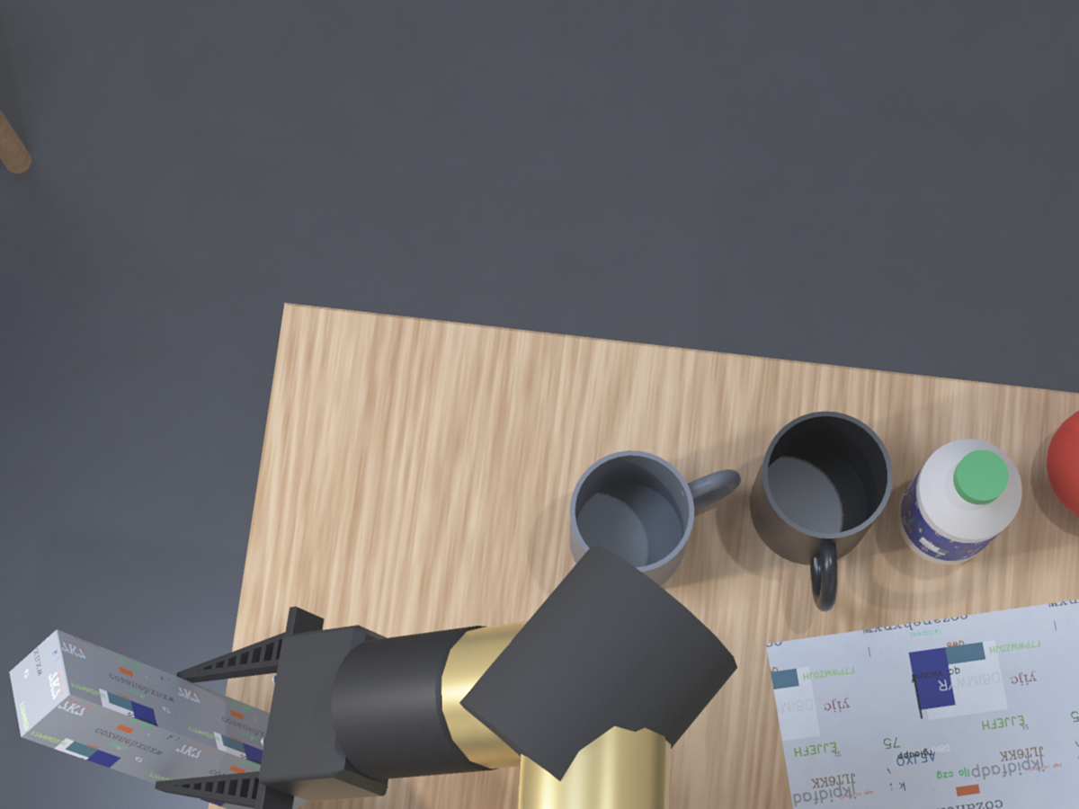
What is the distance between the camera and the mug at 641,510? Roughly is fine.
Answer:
146 centimeters
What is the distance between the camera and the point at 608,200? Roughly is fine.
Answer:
242 centimeters
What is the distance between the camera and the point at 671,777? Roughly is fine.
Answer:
143 centimeters
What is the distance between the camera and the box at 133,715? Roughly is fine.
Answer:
124 centimeters
